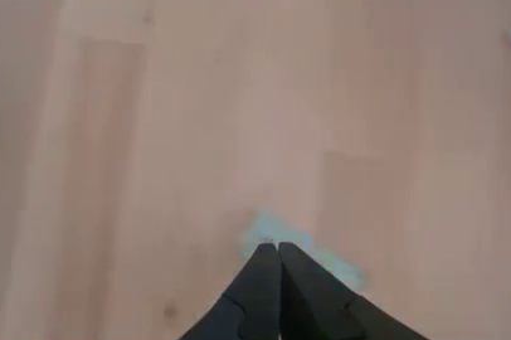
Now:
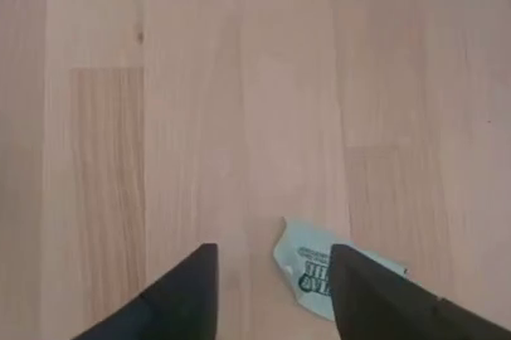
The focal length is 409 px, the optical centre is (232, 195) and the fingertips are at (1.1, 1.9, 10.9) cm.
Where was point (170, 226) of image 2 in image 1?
[146, 199]
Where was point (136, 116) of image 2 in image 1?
[131, 90]
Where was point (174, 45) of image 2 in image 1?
[177, 32]
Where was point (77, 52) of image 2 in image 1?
[87, 19]
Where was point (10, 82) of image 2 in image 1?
[20, 40]
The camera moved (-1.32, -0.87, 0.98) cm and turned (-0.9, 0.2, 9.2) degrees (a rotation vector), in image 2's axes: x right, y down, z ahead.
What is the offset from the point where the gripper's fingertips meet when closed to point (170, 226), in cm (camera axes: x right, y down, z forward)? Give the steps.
Match in image 1: (146, 199)
Lens distortion: small
With the camera's turn undone = (146, 199) rotated by (0.9, -0.2, -9.2) degrees = (146, 206)
Parallax in x = 146 − 170 = -24 px
Pixels from centre = 146 − 232 = -86 px
Depth = (focal length × move right − pixels from centre × move ahead) / parallax = (409 × (-1.32) − (-86) × 0.98) / (-24) = (-539.88 − (-84.28)) / (-24) = -455.6 / (-24) = 19.0 cm
Right of the camera = (x − centre x) × depth / focal length = (170 − 232) × 19.0 / 409 = -2.9 cm
Down from the camera = (y − centre y) × depth / focal length = (226 − 195) × 19.0 / 409 = 1.4 cm
Offset = (right, down, depth) − fingertips = (-2.9, 1.4, 19.0) − (1.1, 1.9, 10.9) = (-4.0, -0.5, 8.1) cm
Would the fingertips close on that exact spot? no
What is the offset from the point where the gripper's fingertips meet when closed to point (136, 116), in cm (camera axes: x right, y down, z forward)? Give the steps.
Match in image 1: (131, 90)
Lens distortion: small
With the camera's turn undone = (131, 90) rotated by (0.9, -0.2, -9.2) degrees = (113, 101)
Parallax in x = 113 − 136 = -23 px
Pixels from centre = 113 − 232 = -119 px
Depth = (focal length × move right − pixels from centre × move ahead) / parallax = (409 × (-1.32) − (-119) × 0.98) / (-23) = (-539.88 − (-116.62)) / (-23) = -423.26 / (-23) = 18.4 cm
Right of the camera = (x − centre x) × depth / focal length = (136 − 232) × 18.4 / 409 = -4.3 cm
Down from the camera = (y − centre y) × depth / focal length = (116 − 195) × 18.4 / 409 = -3.6 cm
Offset = (right, down, depth) − fingertips = (-4.3, -3.6, 18.4) − (1.1, 1.9, 10.9) = (-5.4, -5.5, 7.5) cm
Would the fingertips close on that exact spot? no
